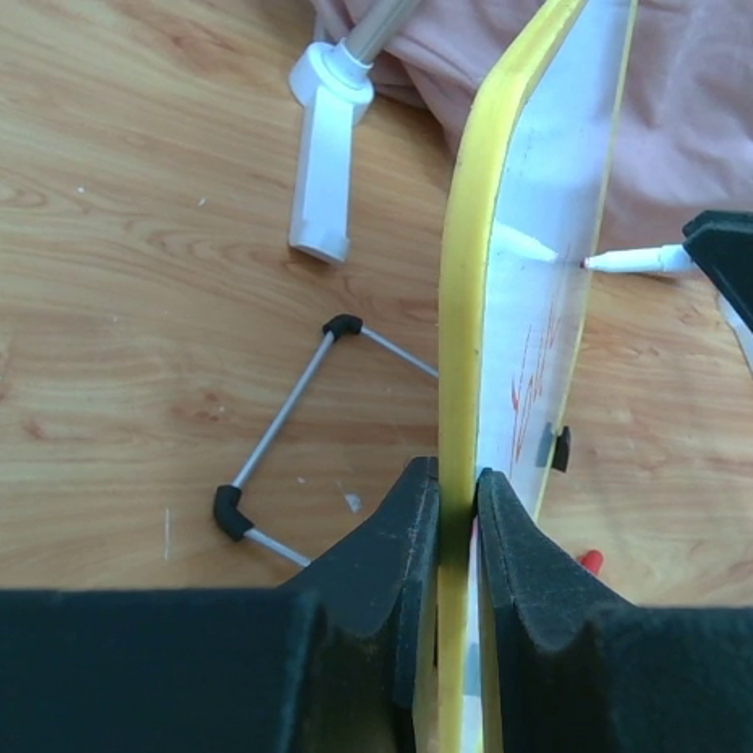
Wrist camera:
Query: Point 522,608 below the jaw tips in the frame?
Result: Yes.
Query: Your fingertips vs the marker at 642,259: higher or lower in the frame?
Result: Lower.
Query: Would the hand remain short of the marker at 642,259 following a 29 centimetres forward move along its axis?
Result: No.
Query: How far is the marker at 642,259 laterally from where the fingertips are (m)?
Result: 0.066 metres to the right.
